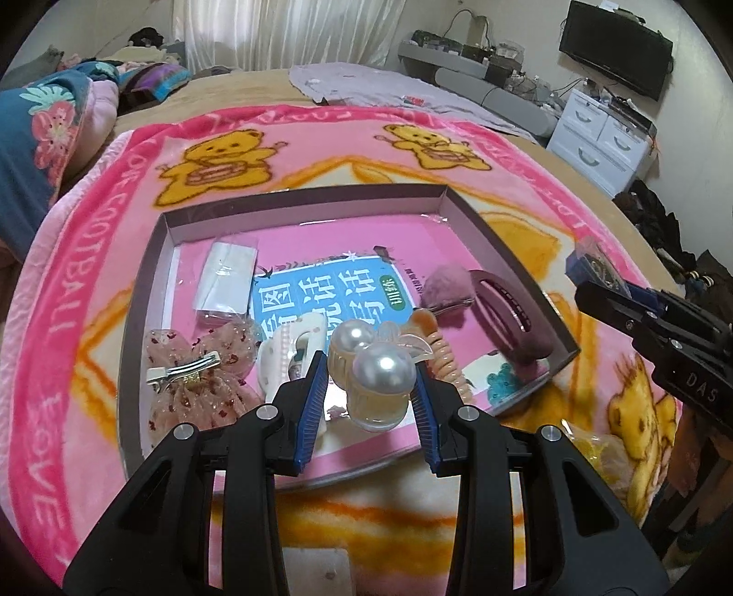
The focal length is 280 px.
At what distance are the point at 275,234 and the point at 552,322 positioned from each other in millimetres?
257

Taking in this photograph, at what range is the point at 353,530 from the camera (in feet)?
0.370

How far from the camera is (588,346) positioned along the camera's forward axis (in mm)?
219

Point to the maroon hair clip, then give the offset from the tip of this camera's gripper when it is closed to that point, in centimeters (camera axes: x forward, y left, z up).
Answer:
[509,312], offset (7.1, -11.3, 1.9)

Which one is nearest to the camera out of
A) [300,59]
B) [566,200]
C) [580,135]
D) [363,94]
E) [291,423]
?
[291,423]

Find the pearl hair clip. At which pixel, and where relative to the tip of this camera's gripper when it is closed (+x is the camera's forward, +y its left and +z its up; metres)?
(374, 374), offset (-0.038, -0.003, 0.007)

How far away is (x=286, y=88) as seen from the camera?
0.718 meters

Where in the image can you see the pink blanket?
[83, 321]

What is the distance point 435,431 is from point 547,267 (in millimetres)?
299

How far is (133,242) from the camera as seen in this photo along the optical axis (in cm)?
22.2

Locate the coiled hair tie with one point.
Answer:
[447,353]

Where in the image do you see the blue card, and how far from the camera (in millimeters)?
(330, 298), 209 millimeters

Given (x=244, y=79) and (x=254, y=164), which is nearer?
(x=254, y=164)

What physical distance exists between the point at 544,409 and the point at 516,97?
75.23 inches

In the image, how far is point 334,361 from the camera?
0.113 m

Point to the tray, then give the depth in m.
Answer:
(489, 248), 0.255 m

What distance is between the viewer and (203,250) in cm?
22.6

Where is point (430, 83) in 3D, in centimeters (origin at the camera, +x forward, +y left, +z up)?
(196.8, -58.1, 186.4)

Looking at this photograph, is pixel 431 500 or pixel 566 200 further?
pixel 566 200

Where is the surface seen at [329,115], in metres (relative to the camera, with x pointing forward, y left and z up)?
(0.486, 0.073, 0.356)

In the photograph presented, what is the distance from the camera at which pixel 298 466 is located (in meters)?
0.063

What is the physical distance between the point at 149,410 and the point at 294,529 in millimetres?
108

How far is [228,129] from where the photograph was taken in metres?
0.411
